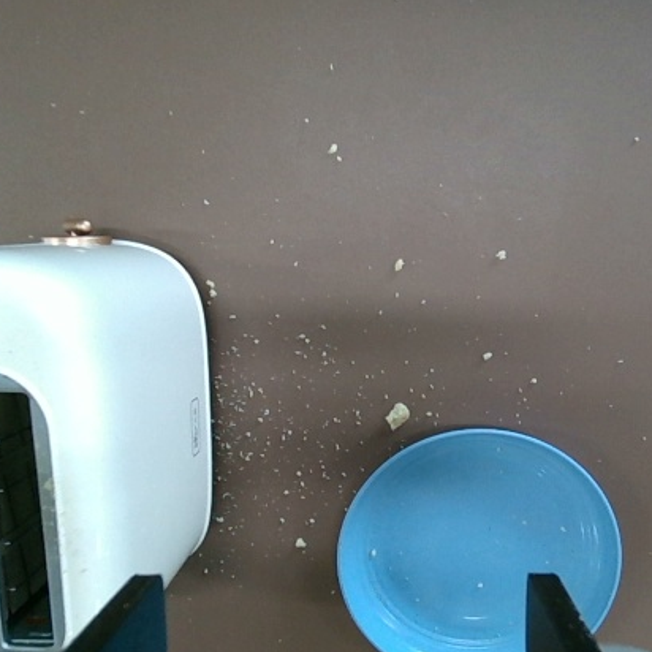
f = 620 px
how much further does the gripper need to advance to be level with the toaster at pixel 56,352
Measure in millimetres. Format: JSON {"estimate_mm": 107}
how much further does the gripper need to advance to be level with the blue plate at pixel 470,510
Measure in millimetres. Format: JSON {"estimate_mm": 268}
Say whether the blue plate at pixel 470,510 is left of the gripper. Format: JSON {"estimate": false}
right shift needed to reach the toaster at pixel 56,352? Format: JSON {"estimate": false}
